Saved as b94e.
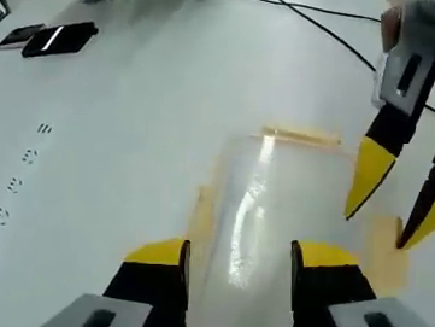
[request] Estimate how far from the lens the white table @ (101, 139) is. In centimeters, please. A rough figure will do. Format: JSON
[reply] {"answer_cm": 27}
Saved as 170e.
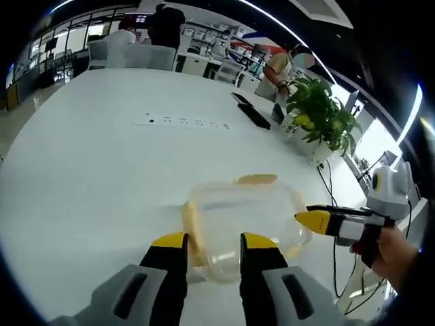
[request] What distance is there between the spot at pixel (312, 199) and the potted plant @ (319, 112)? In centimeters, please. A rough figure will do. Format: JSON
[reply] {"answer_cm": 31}
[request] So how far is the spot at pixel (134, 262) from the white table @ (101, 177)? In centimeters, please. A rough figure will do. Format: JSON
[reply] {"answer_cm": 14}
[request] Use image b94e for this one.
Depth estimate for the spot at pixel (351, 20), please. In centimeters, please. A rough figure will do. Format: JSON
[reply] {"answer_cm": 40}
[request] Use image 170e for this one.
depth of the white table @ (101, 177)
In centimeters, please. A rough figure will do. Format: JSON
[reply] {"answer_cm": 17}
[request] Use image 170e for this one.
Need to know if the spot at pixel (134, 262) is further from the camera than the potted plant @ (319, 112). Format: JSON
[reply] {"answer": false}
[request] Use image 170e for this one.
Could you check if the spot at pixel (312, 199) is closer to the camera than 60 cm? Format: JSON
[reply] {"answer": true}
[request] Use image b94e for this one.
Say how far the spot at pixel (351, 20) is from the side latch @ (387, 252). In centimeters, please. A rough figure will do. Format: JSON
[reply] {"answer_cm": 44}
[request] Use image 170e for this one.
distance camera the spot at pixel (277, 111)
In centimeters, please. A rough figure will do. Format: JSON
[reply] {"answer_cm": 62}
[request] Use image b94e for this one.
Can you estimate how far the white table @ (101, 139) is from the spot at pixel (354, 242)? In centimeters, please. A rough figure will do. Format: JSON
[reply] {"answer_cm": 28}
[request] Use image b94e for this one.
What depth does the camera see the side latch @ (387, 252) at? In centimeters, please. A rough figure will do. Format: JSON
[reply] {"answer_cm": 19}
